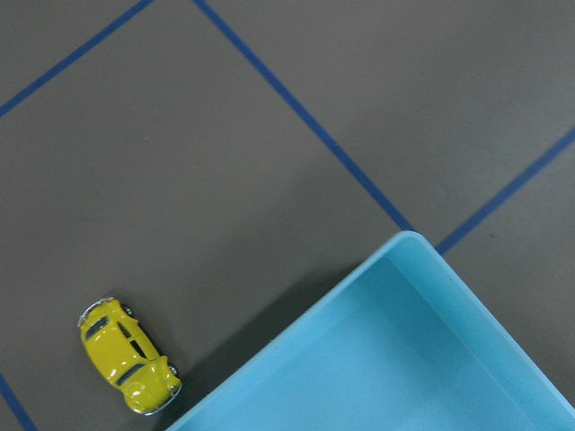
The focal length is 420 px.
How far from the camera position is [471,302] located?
29.6 cm

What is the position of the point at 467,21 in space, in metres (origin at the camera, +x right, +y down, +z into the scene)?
(0.190, -0.202, 0.434)

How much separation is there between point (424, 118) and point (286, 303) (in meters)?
0.230

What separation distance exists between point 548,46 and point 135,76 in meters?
0.430

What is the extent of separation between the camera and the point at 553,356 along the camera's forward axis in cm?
37.8

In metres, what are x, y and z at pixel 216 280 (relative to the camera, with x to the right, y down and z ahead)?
(-0.068, 0.064, 0.403)

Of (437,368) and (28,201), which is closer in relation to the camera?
(437,368)

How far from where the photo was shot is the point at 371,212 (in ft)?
1.334

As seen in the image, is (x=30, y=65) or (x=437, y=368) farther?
(x=30, y=65)

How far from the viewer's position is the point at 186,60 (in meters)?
0.439

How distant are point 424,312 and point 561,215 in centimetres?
16.4

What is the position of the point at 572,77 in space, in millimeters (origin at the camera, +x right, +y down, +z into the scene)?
(290, -139, 420)

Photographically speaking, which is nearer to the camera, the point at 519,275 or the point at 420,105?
the point at 519,275

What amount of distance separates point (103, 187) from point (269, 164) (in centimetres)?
17.0

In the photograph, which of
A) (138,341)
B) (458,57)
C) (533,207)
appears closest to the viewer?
(138,341)

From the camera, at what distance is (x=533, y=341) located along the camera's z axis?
0.382 m

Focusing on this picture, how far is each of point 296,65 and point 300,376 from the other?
0.309 m

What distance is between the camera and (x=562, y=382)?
14.72 inches

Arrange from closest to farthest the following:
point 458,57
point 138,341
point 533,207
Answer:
point 138,341 < point 533,207 < point 458,57

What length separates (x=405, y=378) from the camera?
37.9cm

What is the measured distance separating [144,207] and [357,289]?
224 mm

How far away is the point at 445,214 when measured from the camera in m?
0.404

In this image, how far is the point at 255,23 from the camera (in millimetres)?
443
